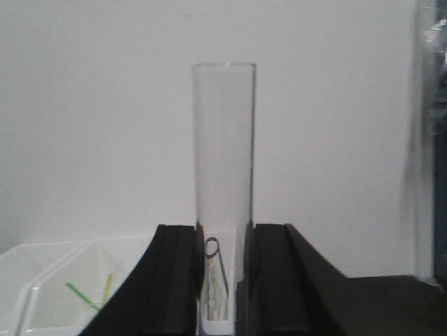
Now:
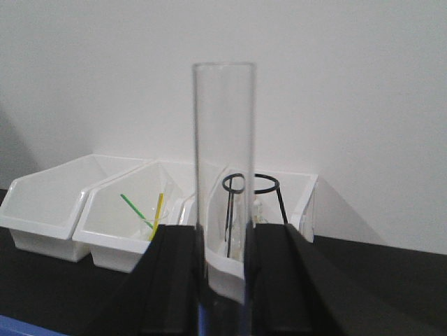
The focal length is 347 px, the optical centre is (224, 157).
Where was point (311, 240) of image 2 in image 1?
hidden
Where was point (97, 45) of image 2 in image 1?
[21, 136]
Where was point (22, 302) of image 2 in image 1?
out of view
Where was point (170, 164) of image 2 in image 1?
[108, 242]
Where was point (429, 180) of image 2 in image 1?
[333, 221]
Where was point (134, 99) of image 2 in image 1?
[65, 183]
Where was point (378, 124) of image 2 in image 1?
[287, 181]
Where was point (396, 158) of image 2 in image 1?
[306, 206]
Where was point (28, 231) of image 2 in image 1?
out of view
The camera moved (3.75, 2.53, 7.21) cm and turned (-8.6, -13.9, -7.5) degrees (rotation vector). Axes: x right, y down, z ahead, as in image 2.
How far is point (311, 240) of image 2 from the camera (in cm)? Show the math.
Same point in image 1: hidden, so can't triangulate
Depth: about 57.7 cm
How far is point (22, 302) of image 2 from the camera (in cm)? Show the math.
Same point in image 1: out of view, so can't triangulate
Depth: about 44.8 cm
